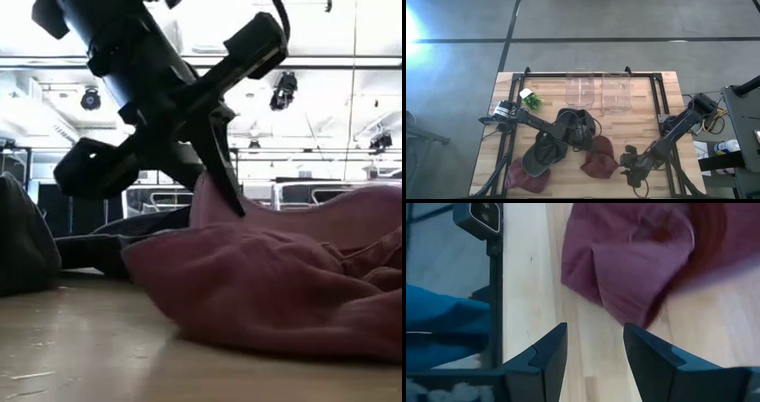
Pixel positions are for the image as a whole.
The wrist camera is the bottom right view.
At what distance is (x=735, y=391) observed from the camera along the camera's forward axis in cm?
3.9

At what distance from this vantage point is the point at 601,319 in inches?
7.39

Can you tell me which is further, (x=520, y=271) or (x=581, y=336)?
(x=520, y=271)

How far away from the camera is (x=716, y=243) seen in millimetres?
160

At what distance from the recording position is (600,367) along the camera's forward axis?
0.178 m

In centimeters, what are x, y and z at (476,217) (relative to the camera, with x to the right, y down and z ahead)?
(-12.0, -9.6, 20.4)

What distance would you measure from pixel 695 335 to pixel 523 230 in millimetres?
232

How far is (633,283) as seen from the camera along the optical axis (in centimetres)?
15.4

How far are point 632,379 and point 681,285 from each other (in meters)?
0.099

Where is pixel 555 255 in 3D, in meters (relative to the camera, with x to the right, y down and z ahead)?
(-0.033, -0.056, 0.217)

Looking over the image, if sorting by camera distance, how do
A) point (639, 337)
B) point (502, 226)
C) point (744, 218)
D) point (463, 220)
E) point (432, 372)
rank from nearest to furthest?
point (432, 372), point (639, 337), point (744, 218), point (463, 220), point (502, 226)

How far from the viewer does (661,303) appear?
0.171 meters

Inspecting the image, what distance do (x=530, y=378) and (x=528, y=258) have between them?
0.201 m

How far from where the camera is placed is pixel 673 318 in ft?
0.557

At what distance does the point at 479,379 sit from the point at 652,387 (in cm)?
6.6

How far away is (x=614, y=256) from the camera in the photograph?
0.162 meters

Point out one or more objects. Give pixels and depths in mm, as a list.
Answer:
- maroon hat (627, 258): 160 mm

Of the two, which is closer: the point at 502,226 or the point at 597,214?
the point at 597,214
